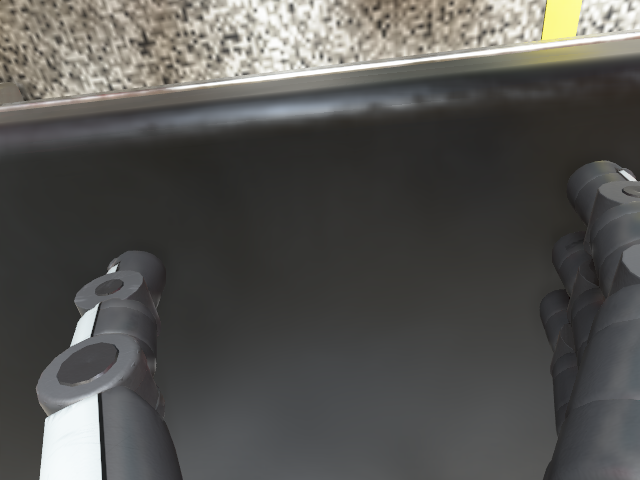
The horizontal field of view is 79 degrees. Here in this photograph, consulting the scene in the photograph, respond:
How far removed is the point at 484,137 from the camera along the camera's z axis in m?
0.15

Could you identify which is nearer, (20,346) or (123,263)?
(123,263)

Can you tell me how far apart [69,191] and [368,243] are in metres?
0.13

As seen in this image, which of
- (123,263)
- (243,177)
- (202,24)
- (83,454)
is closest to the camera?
(83,454)

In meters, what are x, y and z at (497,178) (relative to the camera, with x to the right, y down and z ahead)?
(0.070, -0.024, 0.154)

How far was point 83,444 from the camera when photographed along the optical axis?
6.9cm

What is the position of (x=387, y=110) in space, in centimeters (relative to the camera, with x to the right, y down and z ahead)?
(2.5, -4.9, 14.6)

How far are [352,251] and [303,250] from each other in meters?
0.02

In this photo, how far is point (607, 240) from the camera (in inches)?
3.22

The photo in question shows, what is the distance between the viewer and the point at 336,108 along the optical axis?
148 mm

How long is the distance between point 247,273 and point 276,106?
78 millimetres

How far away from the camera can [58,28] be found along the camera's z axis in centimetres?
92.3

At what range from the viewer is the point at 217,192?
6.54 inches

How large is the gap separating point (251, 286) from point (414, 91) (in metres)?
0.11

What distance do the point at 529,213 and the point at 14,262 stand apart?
0.24m

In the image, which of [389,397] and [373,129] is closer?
[373,129]

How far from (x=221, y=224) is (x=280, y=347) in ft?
0.25

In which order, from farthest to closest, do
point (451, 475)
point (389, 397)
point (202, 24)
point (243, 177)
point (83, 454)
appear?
1. point (202, 24)
2. point (451, 475)
3. point (389, 397)
4. point (243, 177)
5. point (83, 454)

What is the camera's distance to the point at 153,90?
0.76m

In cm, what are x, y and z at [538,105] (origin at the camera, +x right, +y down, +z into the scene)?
(7.9, -4.9, 14.0)

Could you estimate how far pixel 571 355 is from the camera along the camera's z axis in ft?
0.36

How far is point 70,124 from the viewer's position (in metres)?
0.16

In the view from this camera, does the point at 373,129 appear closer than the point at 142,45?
Yes
